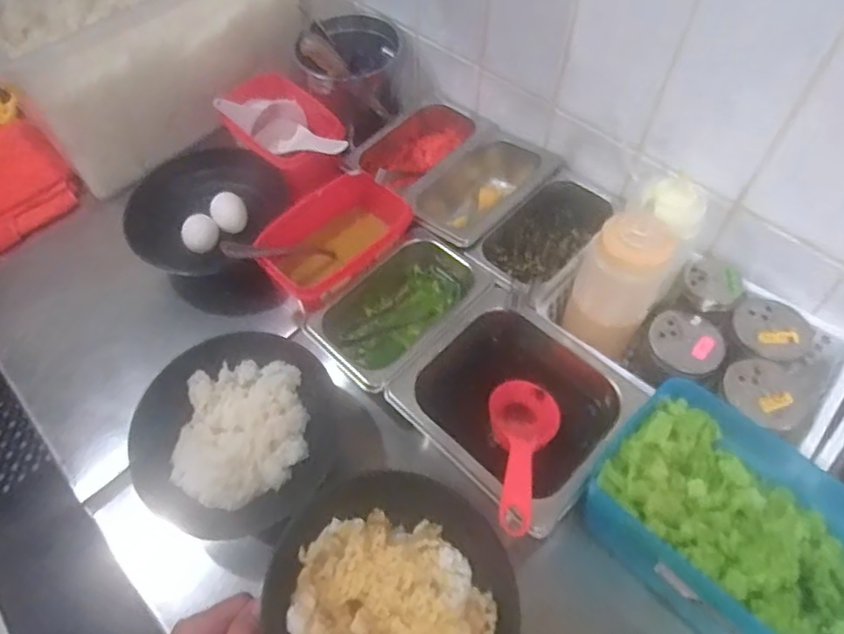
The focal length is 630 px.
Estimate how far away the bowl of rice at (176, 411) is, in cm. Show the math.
Edge pixels: (127, 436), (337, 436)
Physical size ≈ 19.0 cm
Size in the image = 337 − 127 = 210 px
Depth = focal length × physical size ÷ size in the image = 630 × 19.0 ÷ 210 = 57.0 cm
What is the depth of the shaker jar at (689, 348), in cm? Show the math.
Edge pixels: (644, 344), (726, 344)
Physical size ≈ 7.5 cm
Size in the image = 726 − 644 = 82 px
Depth = focal length × physical size ÷ size in the image = 630 × 7.5 ÷ 82 = 57.6 cm
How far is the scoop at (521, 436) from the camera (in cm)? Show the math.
Edge pixels: (520, 379), (520, 537)
Physical size ≈ 13.5 cm
Size in the image = 537 − 379 = 158 px
Depth = focal length × physical size ÷ size in the image = 630 × 13.5 ÷ 158 = 53.8 cm
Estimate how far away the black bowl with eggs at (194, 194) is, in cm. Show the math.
Edge pixels: (142, 260), (252, 152)
Physical size ≈ 18.4 cm
Size in the image = √((252 − 142)² + (260 − 152)²) = 154 px
Depth = focal length × physical size ÷ size in the image = 630 × 18.4 ÷ 154 = 75.3 cm
